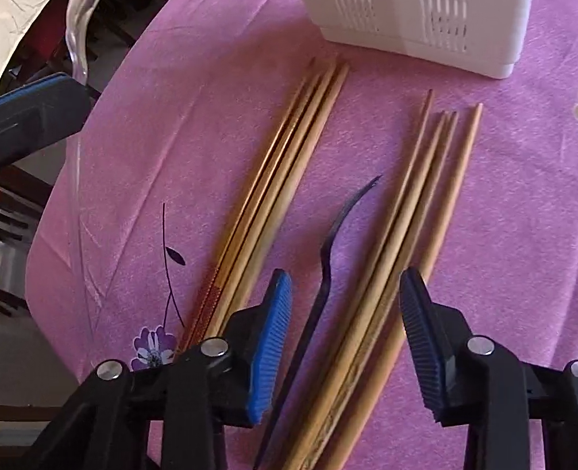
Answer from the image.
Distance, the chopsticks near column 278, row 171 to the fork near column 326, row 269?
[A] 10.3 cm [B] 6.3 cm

[B] 6.3 cm

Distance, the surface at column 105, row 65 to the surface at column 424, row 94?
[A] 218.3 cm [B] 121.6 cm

[A] 218.3 cm

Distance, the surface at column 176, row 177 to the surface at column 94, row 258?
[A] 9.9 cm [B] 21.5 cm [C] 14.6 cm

[A] 9.9 cm

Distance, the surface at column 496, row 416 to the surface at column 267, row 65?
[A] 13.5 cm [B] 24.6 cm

[B] 24.6 cm

